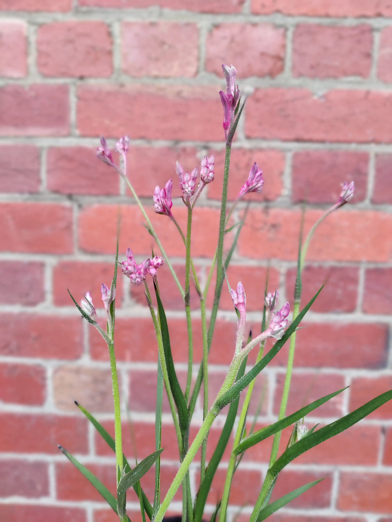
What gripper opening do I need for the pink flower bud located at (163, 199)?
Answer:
1.5 centimeters
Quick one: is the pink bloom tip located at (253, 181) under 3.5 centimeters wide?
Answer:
yep
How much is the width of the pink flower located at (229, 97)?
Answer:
1.5 centimeters
